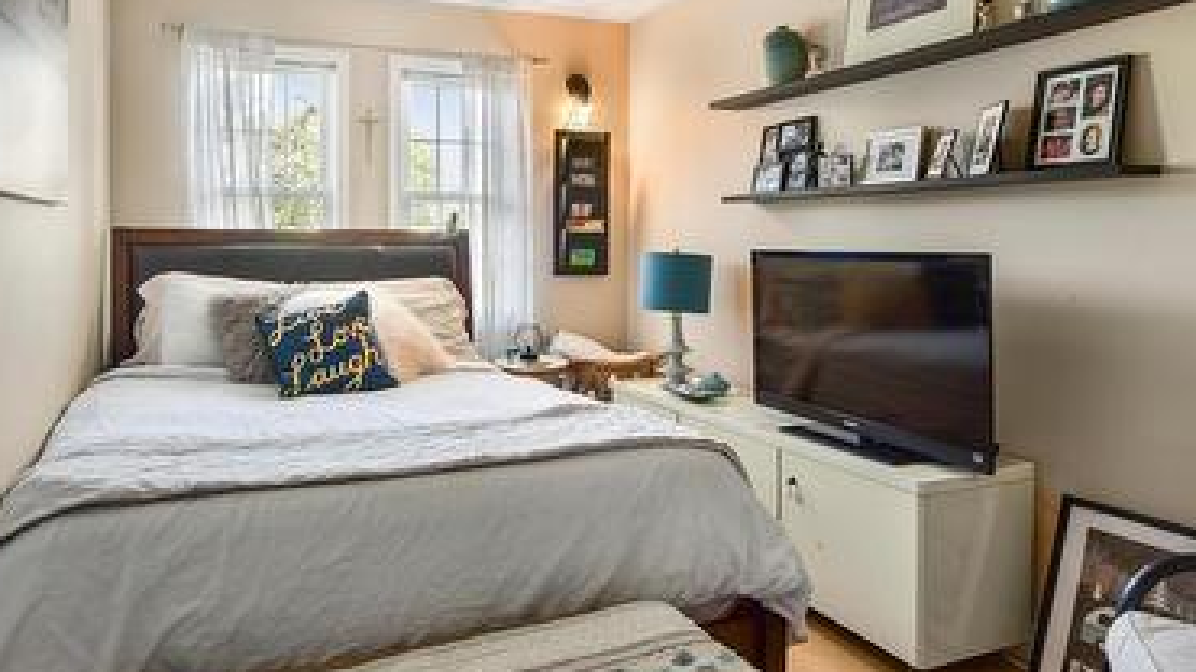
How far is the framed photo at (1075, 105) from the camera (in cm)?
218.5
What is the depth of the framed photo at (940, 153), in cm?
259.2
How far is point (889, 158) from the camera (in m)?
2.781
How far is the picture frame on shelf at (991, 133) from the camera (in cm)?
241.4
